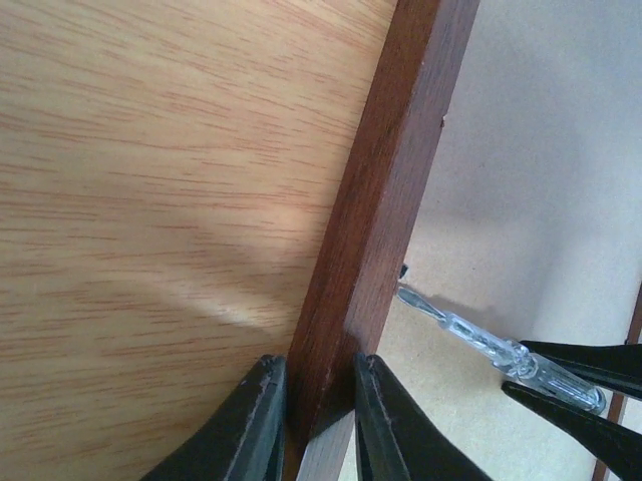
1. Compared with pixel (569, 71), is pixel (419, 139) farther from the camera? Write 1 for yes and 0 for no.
0
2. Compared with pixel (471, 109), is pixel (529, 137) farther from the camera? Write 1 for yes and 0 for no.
1
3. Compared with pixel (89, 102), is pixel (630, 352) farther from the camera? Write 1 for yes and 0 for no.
1
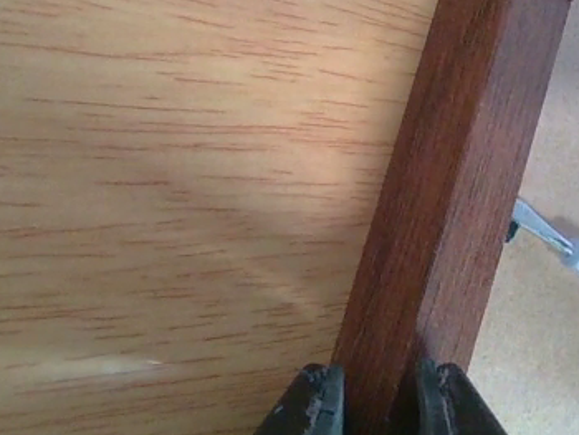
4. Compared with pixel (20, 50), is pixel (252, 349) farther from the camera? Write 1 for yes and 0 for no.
1
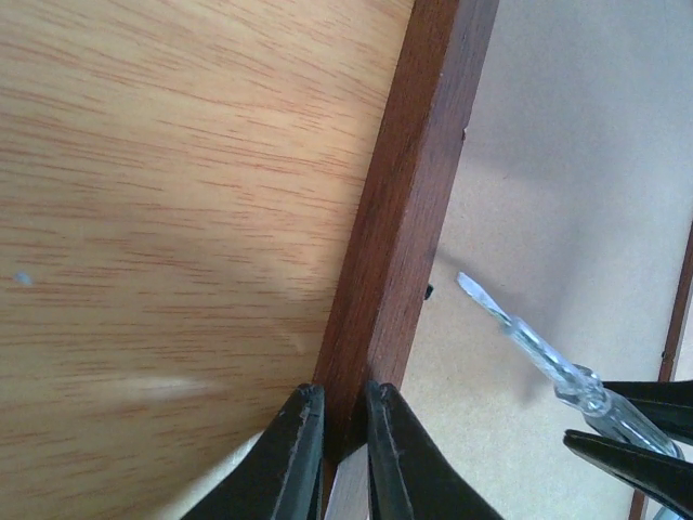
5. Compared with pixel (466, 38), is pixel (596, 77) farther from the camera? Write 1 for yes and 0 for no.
1
